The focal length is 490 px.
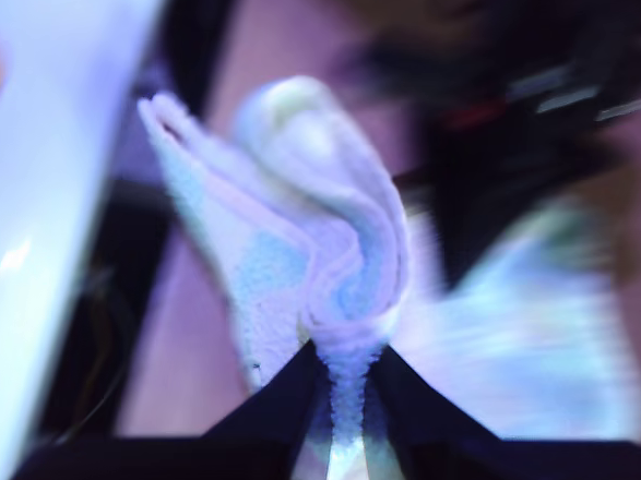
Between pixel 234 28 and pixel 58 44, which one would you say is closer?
pixel 58 44

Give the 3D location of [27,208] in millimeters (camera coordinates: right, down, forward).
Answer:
(-108, -12, 188)

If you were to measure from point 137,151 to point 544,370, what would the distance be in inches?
8.01

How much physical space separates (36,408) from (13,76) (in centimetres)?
12.7

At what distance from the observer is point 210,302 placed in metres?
0.197

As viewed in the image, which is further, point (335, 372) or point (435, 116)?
point (435, 116)

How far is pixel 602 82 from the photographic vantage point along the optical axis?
0.170 m

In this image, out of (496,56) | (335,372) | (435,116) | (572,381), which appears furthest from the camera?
(572,381)

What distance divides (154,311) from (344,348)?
4.26 inches

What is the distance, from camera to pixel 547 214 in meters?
0.249

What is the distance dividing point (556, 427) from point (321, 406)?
0.539 feet

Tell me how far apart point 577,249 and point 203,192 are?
18.5 centimetres

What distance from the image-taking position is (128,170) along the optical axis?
0.678ft

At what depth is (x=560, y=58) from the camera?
0.510 feet

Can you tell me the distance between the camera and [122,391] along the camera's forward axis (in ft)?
0.602

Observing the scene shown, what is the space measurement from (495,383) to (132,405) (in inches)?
5.87

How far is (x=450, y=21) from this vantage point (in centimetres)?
26.6

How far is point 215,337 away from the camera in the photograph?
0.194m

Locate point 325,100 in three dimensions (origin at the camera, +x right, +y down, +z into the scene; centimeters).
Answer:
(0.3, -6.6, 23.4)

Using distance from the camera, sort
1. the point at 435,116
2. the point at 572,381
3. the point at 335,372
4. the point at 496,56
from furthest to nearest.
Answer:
1. the point at 572,381
2. the point at 435,116
3. the point at 496,56
4. the point at 335,372

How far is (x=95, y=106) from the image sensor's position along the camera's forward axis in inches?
8.21

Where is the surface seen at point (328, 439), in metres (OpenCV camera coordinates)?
(0.002, 0.044, 0.111)

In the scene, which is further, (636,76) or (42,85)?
(42,85)
